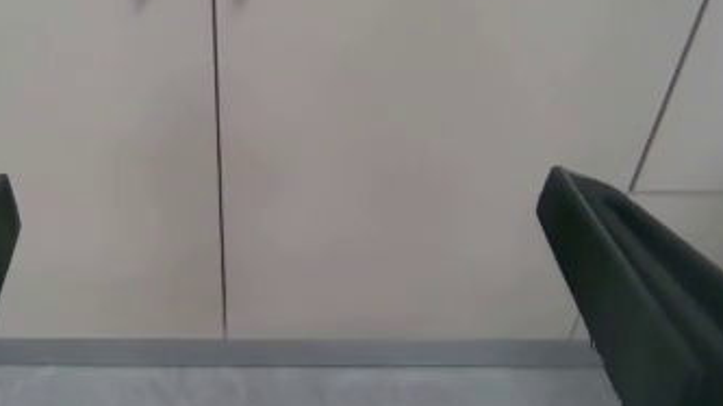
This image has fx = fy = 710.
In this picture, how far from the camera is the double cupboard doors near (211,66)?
62.4 cm
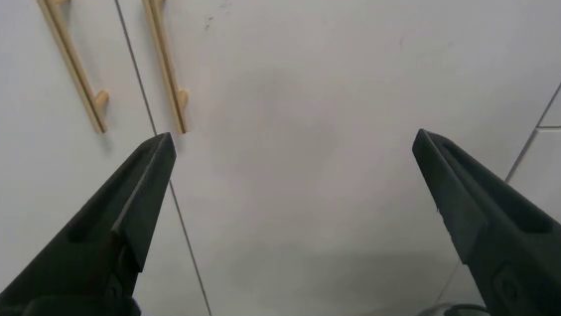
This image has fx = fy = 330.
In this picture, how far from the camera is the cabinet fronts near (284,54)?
27.7 cm
